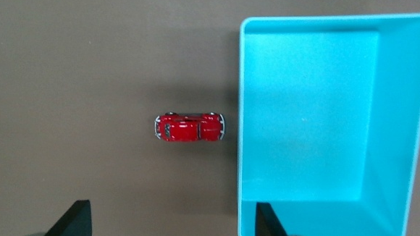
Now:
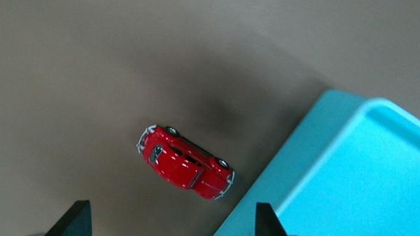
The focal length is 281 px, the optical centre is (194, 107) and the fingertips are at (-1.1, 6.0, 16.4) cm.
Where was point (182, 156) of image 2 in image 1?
[183, 121]
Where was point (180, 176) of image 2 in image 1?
[190, 134]
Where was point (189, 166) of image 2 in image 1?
[190, 124]
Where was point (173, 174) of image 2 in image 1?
[186, 136]
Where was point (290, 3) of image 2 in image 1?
[187, 1]
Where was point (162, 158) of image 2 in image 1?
[173, 131]
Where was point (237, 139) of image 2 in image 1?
[211, 97]
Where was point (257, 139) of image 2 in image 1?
[221, 88]
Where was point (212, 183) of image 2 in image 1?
[211, 127]
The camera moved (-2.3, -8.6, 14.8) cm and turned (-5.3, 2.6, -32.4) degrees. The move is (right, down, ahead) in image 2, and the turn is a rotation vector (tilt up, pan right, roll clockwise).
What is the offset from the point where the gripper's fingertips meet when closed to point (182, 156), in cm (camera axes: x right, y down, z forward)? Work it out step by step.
Same point in image 1: (183, 121)
Lens distortion: small
Corrected for the turn = (183, 121) rotated by (5.3, -2.6, 32.4) degrees = (172, 85)
Parallax in y = 85 - 156 = -71 px
Pixels from centre = 85 - 107 = -22 px
Depth = (focal length · move down - pixels from centre · move ahead) / parallax = (281 · (-8.6) - (-22) · 14.8) / (-71) = (-2416.6 - (-325.6)) / (-71) = -2091 / (-71) = 29.5 cm
Right of the camera = (x - centre x) · depth / focal length = (182 - 194) · 29.5 / 281 = -1.3 cm
Down from the camera = (y - centre y) · depth / focal length = (156 - 107) · 29.5 / 281 = 5.1 cm
Offset = (right, down, depth) - fingertips = (-1.3, 5.1, 29.5) - (-1.1, 6.0, 16.4) = (-0.2, -0.9, 13.1) cm
Would the fingertips close on that exact spot? no
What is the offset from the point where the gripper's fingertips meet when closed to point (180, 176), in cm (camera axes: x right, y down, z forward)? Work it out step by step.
Same point in image 1: (190, 134)
Lens distortion: small
Corrected for the turn = (190, 134) rotated by (5.3, -2.6, 32.4) degrees = (171, 99)
Parallax in y = 99 - 176 = -77 px
Pixels from centre = 99 - 107 = -8 px
Depth = (focal length · move down - pixels from centre · move ahead) / parallax = (281 · (-8.6) - (-8) · 14.8) / (-77) = (-2416.6 - (-118.4)) / (-77) = -2298.2 / (-77) = 29.8 cm
Right of the camera = (x - centre x) · depth / focal length = (180 - 194) · 29.8 / 281 = -1.5 cm
Down from the camera = (y - centre y) · depth / focal length = (176 - 107) · 29.8 / 281 = 7.3 cm
Offset = (right, down, depth) - fingertips = (-1.5, 7.3, 29.8) - (-1.1, 6.0, 16.4) = (-0.4, 1.3, 13.4) cm
Would the fingertips close on that exact spot? no
